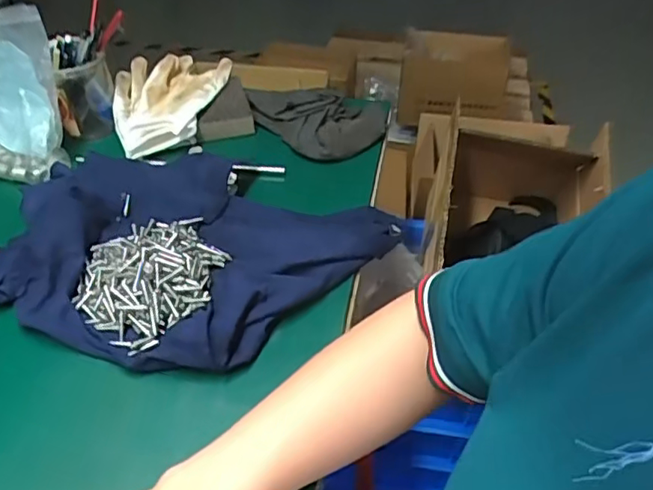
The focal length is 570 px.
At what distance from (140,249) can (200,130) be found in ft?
0.728

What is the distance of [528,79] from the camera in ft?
6.053

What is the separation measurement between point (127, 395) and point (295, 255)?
17.4 cm

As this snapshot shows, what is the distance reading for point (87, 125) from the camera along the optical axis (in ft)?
2.195

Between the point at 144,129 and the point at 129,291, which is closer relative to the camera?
the point at 129,291

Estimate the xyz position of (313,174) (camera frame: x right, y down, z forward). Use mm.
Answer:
(-15, -78, 640)

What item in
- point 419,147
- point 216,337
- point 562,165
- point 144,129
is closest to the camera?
point 216,337

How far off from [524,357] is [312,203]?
399 millimetres

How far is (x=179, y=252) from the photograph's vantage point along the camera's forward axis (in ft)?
1.637

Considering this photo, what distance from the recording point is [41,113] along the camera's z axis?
0.597 meters

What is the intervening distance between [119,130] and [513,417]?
54.7 centimetres

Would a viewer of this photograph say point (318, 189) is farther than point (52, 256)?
Yes

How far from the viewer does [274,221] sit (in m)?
0.548

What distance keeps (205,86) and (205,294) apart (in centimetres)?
32.2

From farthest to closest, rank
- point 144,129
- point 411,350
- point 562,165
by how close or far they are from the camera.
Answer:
point 562,165 → point 144,129 → point 411,350

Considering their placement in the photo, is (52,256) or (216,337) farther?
(52,256)

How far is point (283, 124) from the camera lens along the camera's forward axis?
67.3 cm

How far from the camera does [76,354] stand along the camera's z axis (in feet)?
1.478

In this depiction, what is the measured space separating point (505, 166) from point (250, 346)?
513 mm

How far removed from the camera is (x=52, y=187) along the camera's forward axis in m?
0.542

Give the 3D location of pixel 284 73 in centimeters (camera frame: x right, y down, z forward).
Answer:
(-8.1, -33.3, 111.6)

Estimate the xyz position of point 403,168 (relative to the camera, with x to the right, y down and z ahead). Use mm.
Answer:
(162, -161, 1210)

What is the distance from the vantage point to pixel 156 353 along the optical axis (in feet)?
1.444
